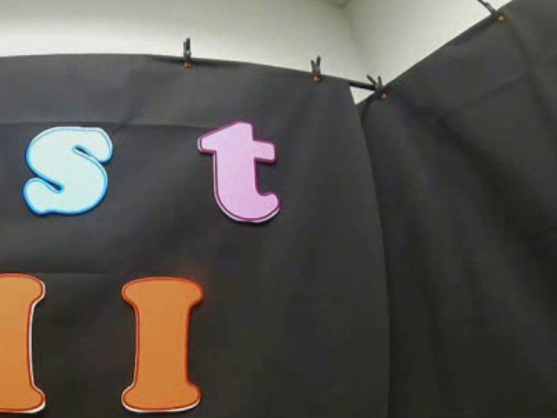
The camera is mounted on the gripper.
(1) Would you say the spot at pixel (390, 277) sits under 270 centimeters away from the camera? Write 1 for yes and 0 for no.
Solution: 1
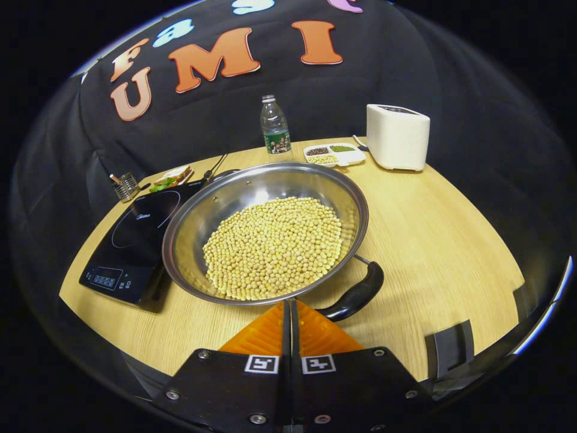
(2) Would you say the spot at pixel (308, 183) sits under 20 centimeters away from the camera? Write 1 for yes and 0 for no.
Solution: 0
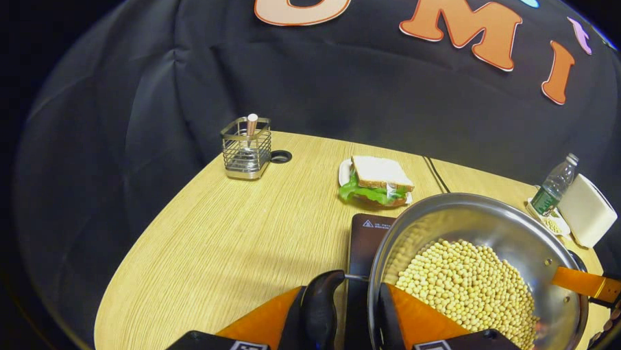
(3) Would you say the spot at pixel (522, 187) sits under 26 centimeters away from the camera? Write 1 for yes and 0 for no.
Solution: 0
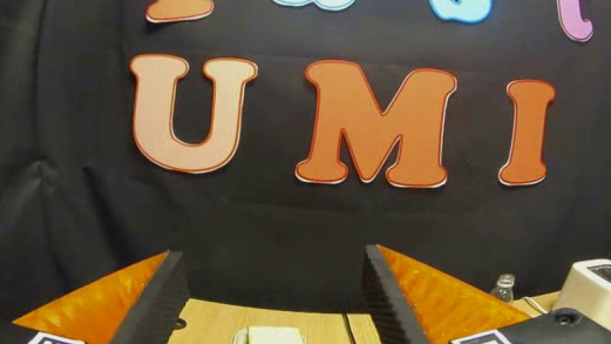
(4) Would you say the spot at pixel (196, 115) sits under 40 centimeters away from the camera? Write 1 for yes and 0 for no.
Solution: 0
